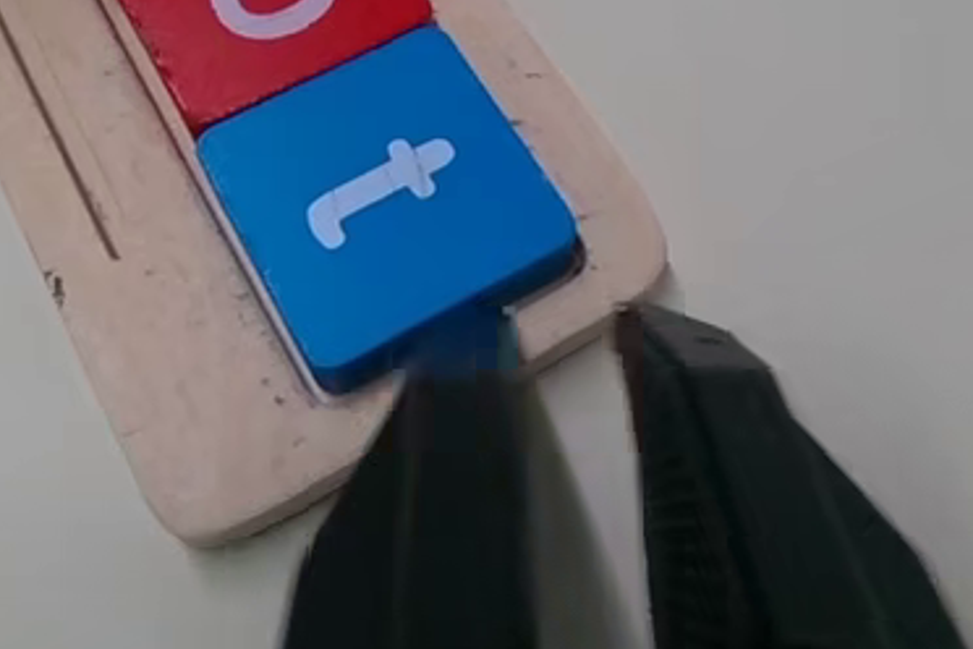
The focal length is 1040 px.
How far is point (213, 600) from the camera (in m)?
0.102
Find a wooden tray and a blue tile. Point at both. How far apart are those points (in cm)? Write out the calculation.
Wooden tray: pixel (223, 433), depth ≈ 10.4 cm
Blue tile: pixel (385, 202), depth ≈ 11.0 cm
Difference in the image plane ≈ 2.8 cm
Depth difference = 11.0 - 10.4 = 0.6 cm
Straight-line distance = √(difference in the image plane² + depth difference²) = √(2.8² + 0.6²) = 2.9 cm
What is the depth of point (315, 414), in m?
0.105
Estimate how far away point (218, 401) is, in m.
0.106
